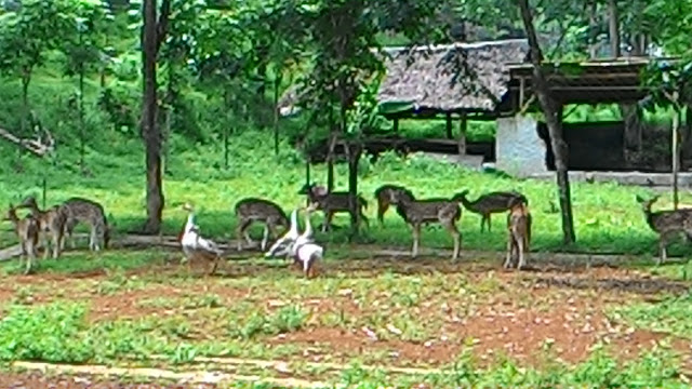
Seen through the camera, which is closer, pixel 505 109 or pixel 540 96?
pixel 540 96

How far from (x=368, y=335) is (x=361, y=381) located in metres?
2.61

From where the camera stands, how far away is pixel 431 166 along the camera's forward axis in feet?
115

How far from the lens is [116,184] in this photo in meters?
30.6

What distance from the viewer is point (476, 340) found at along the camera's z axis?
12164mm

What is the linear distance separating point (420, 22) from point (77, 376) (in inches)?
488

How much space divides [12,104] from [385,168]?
9.26m

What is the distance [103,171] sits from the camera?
33.0m

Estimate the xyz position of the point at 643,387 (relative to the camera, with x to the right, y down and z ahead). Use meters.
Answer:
(2.00, 1.29, 9.66)

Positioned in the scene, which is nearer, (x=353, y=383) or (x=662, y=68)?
(x=353, y=383)

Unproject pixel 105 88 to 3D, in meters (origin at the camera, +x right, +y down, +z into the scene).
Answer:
(-6.24, -2.76, 37.34)

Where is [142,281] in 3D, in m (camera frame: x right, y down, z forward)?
(-2.32, 0.99, 16.41)

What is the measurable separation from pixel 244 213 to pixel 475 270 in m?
4.26

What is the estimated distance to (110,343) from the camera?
11641 millimetres

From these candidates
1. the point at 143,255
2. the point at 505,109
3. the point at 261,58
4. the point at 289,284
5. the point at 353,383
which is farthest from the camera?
the point at 505,109

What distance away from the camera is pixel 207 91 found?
36.8 meters

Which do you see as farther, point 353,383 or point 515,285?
point 515,285

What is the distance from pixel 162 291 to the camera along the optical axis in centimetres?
1559

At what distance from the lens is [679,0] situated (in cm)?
1831

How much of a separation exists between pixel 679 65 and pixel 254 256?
6189 millimetres

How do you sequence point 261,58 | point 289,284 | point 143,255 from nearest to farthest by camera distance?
point 289,284, point 143,255, point 261,58

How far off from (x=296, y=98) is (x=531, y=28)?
20.8ft

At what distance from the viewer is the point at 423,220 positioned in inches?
776
